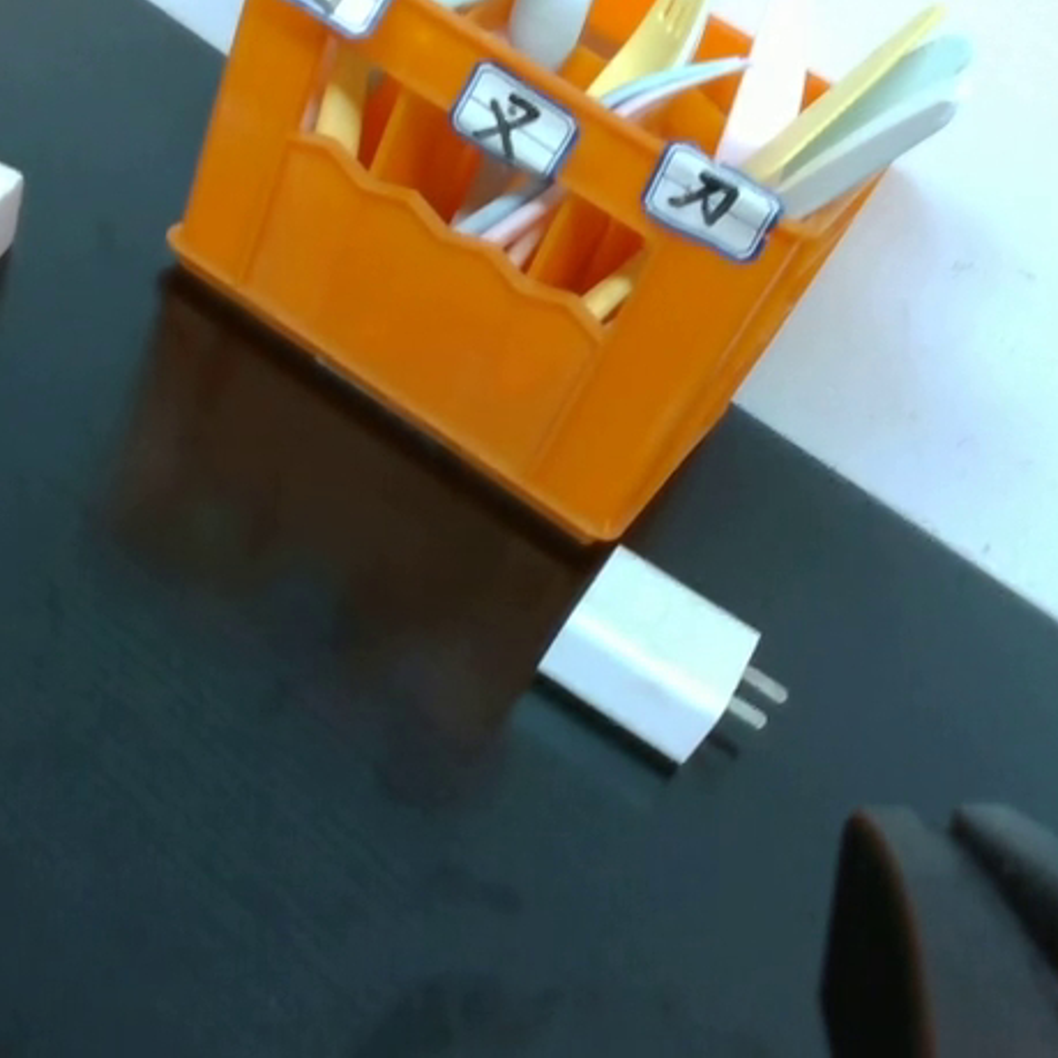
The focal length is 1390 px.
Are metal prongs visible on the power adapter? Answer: Yes, metal prongs are visible on the power adapter.
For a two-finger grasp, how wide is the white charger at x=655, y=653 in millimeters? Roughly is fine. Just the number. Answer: 50
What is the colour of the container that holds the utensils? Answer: Orange
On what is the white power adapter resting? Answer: The white power adapter is resting on a dark, flat surface.
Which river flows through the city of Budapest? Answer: The Danube
